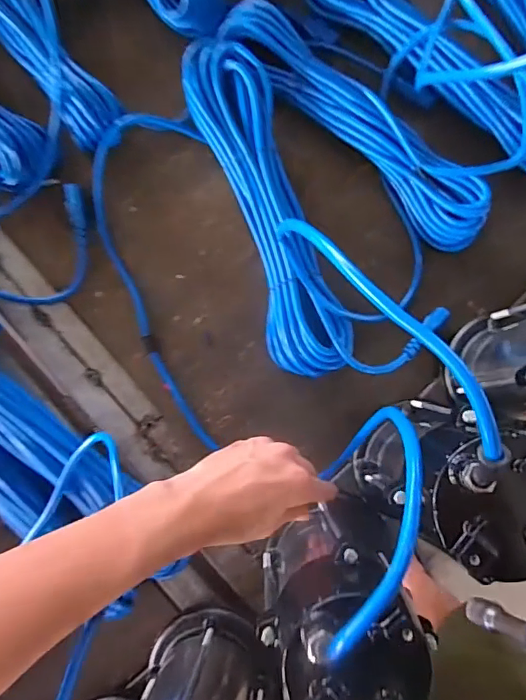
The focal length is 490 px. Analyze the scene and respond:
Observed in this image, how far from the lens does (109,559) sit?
11.26 inches

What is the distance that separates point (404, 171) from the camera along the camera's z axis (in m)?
0.512

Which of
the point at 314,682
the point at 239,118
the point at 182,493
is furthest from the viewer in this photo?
the point at 239,118

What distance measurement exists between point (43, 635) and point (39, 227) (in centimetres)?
44.3

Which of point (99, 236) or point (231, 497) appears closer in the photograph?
point (231, 497)

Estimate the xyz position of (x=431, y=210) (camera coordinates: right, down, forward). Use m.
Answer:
(0.175, -0.145, 0.513)

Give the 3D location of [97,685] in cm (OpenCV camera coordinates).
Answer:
(-16.8, 34.1, 49.4)

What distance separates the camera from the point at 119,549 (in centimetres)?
29.3

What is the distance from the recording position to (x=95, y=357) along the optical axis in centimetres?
53.8

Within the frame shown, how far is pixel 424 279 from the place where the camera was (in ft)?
1.744

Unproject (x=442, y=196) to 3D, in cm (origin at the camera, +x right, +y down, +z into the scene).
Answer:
(18.4, -15.7, 50.4)

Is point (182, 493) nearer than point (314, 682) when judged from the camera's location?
No

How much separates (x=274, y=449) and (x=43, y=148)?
1.343 ft

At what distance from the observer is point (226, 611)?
19.20 inches

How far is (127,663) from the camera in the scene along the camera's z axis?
514 millimetres

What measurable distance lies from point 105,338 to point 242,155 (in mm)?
243

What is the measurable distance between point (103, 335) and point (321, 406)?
9.94 inches

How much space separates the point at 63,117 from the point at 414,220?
1.262ft

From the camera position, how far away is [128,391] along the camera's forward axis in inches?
20.99

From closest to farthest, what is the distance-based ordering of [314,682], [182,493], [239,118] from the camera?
[314,682] < [182,493] < [239,118]

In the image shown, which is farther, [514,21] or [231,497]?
[514,21]

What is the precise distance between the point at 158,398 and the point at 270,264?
7.42 inches

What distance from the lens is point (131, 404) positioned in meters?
0.530
